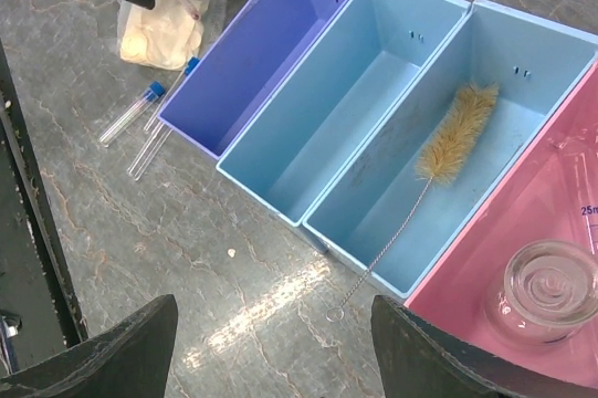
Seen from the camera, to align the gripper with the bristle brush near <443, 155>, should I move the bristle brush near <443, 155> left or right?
left
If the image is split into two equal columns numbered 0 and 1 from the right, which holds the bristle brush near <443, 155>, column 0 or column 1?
column 0
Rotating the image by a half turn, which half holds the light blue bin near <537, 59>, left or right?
left
